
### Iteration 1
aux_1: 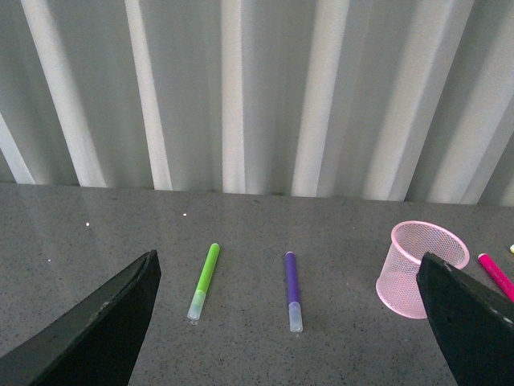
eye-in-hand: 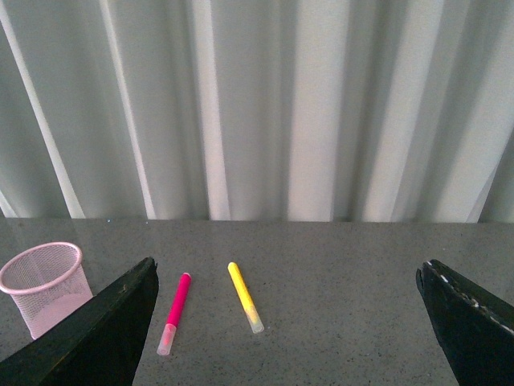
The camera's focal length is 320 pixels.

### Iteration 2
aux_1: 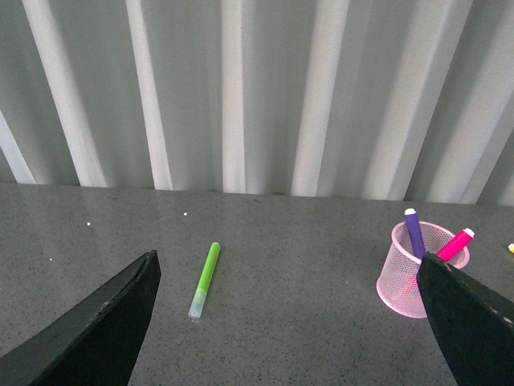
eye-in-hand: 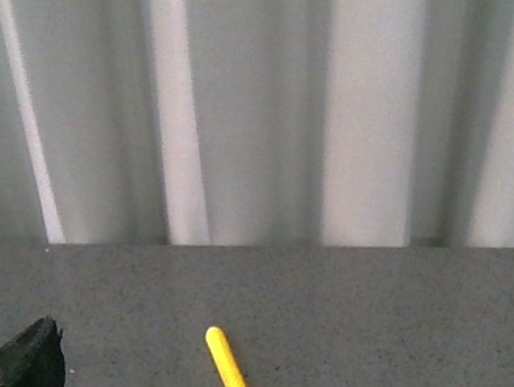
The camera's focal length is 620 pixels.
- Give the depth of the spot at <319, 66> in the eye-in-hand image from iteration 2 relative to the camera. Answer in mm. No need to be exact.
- 589 millimetres.
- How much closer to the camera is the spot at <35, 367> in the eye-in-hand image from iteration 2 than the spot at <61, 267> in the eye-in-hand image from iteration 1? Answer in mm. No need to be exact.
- 342 millimetres.
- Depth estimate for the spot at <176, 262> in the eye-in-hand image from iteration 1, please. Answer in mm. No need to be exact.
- 545 millimetres.
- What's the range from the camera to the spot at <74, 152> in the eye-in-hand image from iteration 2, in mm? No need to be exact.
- 617 millimetres.
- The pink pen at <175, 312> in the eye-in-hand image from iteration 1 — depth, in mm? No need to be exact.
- 437 millimetres.
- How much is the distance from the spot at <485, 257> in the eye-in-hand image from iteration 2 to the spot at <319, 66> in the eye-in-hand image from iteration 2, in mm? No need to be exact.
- 259 millimetres.
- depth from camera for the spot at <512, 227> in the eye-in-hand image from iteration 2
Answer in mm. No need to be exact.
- 646 millimetres.
